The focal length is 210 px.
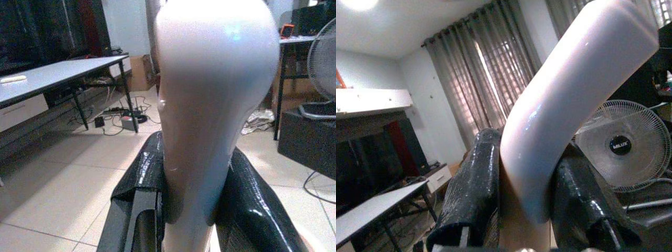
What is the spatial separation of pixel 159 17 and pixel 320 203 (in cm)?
120.9

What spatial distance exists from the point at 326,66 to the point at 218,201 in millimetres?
1193

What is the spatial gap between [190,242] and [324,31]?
121.7cm

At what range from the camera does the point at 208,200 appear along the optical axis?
6.5 cm

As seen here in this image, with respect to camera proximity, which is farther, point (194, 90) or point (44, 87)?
point (44, 87)

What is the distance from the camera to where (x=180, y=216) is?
70 millimetres

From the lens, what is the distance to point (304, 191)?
104.5cm

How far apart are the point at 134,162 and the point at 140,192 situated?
16 millimetres

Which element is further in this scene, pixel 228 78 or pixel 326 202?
pixel 326 202

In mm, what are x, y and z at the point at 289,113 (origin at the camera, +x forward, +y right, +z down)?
(1194, 667, -72)

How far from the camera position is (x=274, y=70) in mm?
64

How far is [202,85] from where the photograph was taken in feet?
0.19

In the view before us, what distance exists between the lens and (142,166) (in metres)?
0.07

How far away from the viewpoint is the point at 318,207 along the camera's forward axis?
961mm

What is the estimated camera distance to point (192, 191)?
0.06m

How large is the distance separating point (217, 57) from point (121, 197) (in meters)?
0.05

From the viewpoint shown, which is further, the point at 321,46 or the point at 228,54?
the point at 321,46

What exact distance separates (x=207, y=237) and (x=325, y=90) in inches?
47.25

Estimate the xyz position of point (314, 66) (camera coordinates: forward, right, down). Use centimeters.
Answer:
(99.6, 67.4, -28.1)

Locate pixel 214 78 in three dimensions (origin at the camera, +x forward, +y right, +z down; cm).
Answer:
(5.7, 1.2, -1.3)

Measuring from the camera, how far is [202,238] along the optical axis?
0.08 m
